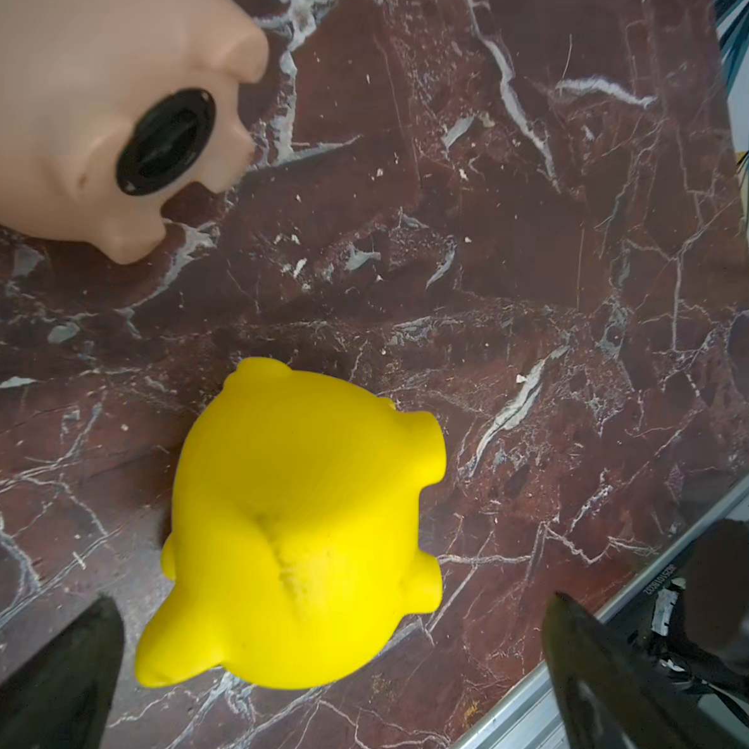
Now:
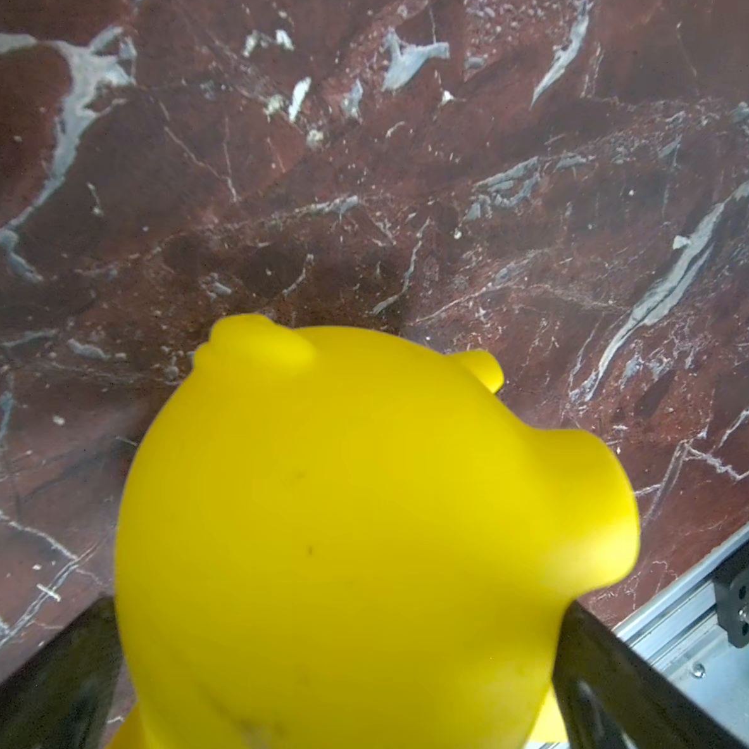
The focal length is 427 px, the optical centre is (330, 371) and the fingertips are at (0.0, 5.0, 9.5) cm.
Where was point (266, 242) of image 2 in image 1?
[272, 338]
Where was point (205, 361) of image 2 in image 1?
[235, 378]
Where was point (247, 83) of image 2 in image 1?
[273, 256]
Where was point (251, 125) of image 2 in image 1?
[273, 276]
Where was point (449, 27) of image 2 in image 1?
[381, 245]
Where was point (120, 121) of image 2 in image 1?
[204, 264]
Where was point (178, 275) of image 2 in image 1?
[218, 348]
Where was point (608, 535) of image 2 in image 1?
[437, 466]
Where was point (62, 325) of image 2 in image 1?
[144, 367]
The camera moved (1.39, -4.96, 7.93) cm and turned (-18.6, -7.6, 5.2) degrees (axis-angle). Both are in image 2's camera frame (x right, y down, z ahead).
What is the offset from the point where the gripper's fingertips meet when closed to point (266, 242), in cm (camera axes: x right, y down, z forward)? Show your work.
Same point in image 1: (272, 338)
Lens distortion: small
Without the rotation = (272, 338) rotated by (18.6, 7.6, -5.2) degrees = (317, 194)
Parallax in x = 317 - 266 = 51 px
Pixels from centre = 317 - 330 = -13 px
Depth = (focal length * move right - pixels from centre * move ahead) / parallax = (427 * 1.39 - (-13) * 7.93) / 51 = (593.53 - (-103.09)) / 51 = 696.62 / 51 = 13.7 cm
Right of the camera: about -2.0 cm
Down from the camera: about -3.9 cm
From the fingertips = (right, down, depth) - fingertips = (-2.0, -3.9, 13.7) - (0.0, 5.0, 9.5) = (-2.0, -8.9, 4.2) cm
Between the fingers? no
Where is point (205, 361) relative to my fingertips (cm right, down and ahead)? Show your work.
Same point in image 1: (235, 378)
Lens distortion: small
Without the rotation = (235, 378) rotated by (18.6, 7.6, -5.2) degrees = (285, 243)
Parallax in y = 243 - 361 = -118 px
Pixels from centre = 243 - 371 = -128 px
Depth = (focal length * move down - pixels from centre * move ahead) / parallax = (427 * (-4.96) - (-128) * 7.93) / (-118) = (-2117.92 - (-1015.04)) / (-118) = -1102.88 / (-118) = 9.3 cm
Right of the camera = (x - centre x) * depth / focal length = (205 - 330) * 9.3 / 427 = -2.7 cm
Down from the camera = (y - centre y) * depth / focal length = (361 - 371) * 9.3 / 427 = -0.2 cm
From the fingertips = (right, down, depth) - fingertips = (-2.7, -0.2, 9.3) - (0.0, 5.0, 9.5) = (-2.7, -5.2, -0.2) cm
Between the fingers? no
